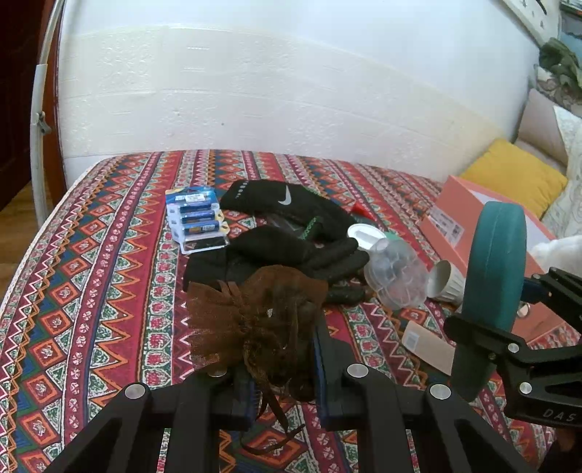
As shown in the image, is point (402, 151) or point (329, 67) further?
point (402, 151)

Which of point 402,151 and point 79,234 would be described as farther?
point 402,151

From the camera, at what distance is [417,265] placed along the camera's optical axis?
359 mm

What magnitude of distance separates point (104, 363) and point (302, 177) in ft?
1.570

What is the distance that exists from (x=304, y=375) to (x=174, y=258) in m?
0.266

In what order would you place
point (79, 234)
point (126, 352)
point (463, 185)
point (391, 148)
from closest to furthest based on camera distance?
point (126, 352) < point (79, 234) < point (463, 185) < point (391, 148)

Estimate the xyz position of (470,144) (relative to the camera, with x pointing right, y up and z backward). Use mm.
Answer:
(689, 383, -817)

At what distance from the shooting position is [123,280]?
0.855 feet

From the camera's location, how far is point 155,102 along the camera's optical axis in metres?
0.532

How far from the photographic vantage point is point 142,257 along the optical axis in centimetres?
29.4

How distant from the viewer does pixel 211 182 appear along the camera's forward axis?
0.456 m

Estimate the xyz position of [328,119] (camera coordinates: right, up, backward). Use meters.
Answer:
(0.103, 0.337, -0.674)

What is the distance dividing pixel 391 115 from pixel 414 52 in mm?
219

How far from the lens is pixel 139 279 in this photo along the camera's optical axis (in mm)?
269

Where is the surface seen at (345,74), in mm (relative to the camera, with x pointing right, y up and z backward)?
(142, 443, -598)

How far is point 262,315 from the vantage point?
8.6 centimetres

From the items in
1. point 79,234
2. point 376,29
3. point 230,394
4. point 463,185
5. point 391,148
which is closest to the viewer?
point 230,394

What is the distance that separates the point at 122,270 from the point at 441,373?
15.17 inches

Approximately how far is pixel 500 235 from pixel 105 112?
2.533 feet

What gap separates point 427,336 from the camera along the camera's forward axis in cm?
28.5

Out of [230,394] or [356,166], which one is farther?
[356,166]

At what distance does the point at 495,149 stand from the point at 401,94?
1.721 feet

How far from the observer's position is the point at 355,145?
739 millimetres
